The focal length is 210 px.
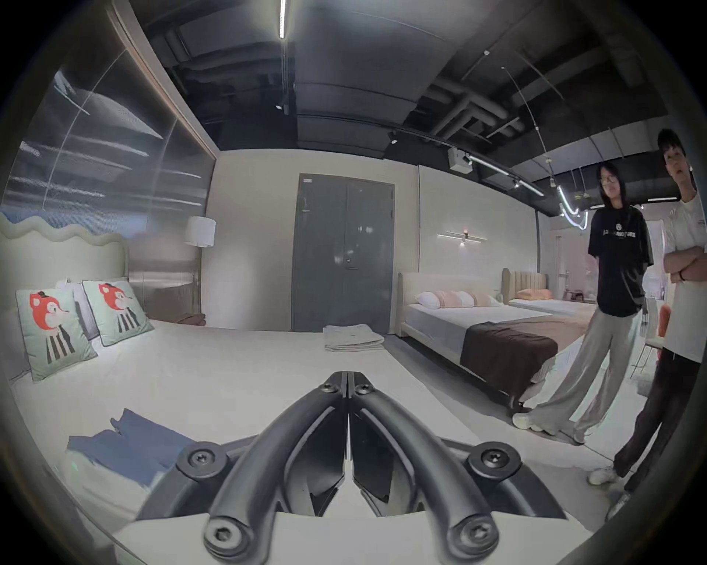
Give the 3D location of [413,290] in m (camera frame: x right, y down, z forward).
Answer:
(0.840, 0.091, 2.861)

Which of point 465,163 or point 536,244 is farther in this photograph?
point 536,244

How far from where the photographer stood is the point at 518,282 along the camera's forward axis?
3477mm

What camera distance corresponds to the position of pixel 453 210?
3211 millimetres

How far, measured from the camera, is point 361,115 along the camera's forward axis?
6.413 ft

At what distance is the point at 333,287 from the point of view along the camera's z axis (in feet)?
9.476

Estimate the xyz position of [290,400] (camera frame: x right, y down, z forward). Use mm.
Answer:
(-188, 350, 546)

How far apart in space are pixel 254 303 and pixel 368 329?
79.25 inches

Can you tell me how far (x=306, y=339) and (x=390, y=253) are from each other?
7.220ft

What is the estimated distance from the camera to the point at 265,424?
41.8cm

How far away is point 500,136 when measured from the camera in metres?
2.637

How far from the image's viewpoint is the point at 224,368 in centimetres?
67.1

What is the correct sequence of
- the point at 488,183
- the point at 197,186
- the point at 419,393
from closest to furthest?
the point at 419,393 → the point at 197,186 → the point at 488,183

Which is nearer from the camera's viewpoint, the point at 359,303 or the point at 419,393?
the point at 419,393

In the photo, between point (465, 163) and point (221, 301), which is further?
point (465, 163)

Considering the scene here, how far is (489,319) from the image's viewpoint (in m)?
1.743

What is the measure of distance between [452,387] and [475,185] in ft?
12.001

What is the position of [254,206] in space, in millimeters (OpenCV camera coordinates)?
(-1392, -1087, 2597)

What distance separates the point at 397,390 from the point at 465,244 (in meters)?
3.374

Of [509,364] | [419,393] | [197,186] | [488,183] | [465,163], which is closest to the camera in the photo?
[419,393]

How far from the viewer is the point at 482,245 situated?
11.042 ft

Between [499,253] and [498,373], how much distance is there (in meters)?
3.224

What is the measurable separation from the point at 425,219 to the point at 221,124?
381.7 cm
